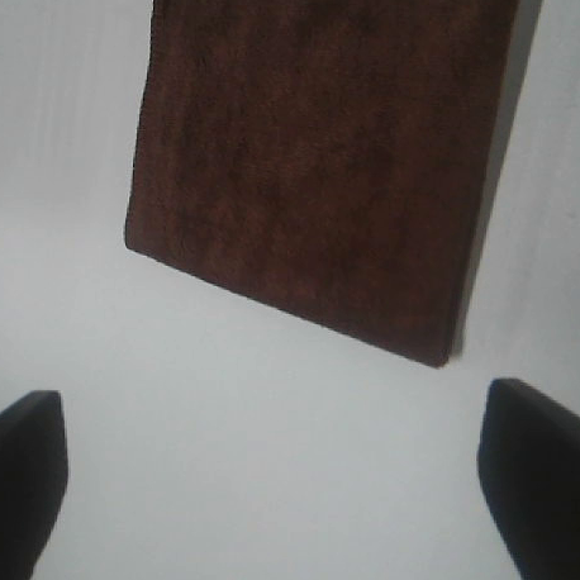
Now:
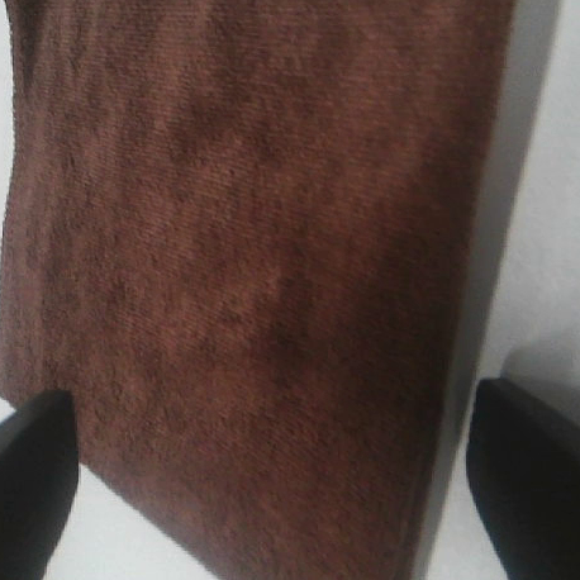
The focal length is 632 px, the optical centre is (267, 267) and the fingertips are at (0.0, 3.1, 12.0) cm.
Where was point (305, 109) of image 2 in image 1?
out of view
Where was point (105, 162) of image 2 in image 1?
[235, 55]
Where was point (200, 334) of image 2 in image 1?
[312, 163]
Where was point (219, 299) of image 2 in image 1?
[327, 136]
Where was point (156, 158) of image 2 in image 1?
[279, 46]
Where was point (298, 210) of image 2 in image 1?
[390, 63]
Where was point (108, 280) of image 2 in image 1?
[234, 141]
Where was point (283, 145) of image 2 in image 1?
[379, 21]
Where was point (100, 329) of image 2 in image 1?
[226, 179]
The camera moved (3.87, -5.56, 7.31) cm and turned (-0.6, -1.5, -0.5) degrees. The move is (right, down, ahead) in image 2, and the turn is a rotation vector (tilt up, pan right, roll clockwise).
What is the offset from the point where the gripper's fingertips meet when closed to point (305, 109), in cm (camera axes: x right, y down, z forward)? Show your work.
Match in image 1: out of view, so can't triangulate
Estimated depth ≈ 12.8 cm
Right of the camera = (x - centre x) · depth / focal length = (305 - 267) · 12.8 / 632 = 0.8 cm
Down from the camera = (y - centre y) · depth / focal length = (109 - 267) · 12.8 / 632 = -3.2 cm
From the fingertips = (right, down, depth) - fingertips = (0.8, -3.2, 12.8) - (0.0, 3.1, 12.0) = (0.8, -6.3, 0.8) cm
Would closing now pinch that exact spot? no
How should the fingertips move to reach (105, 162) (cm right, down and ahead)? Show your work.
Match in image 1: (235, 55)
Lens distortion: small
Corrected for the turn = (235, 55) rotated by (0.6, 1.5, 0.5) degrees = (253, 48)
Parallax in x = 253 - 105 = 148 px
Pixels from centre = 253 - 267 = -14 px
Depth = (focal length · move right - pixels from centre · move ahead) / parallax = (632 · 3.87 - (-14) · 7.31) / 148 = (2445.84 - (-102.34)) / 148 = 2548.18 / 148 = 17.2 cm
Right of the camera = (x - centre x) · depth / focal length = (105 - 267) · 17.2 / 632 = -4.4 cm
Down from the camera = (y - centre y) · depth / focal length = (162 - 267) · 17.2 / 632 = -2.9 cm
From the fingertips = (right, down, depth) - fingertips = (-4.4, -2.9, 17.2) - (0.0, 3.1, 12.0) = (-4.4, -6.0, 5.2) cm
Would closing now pinch that exact spot? no
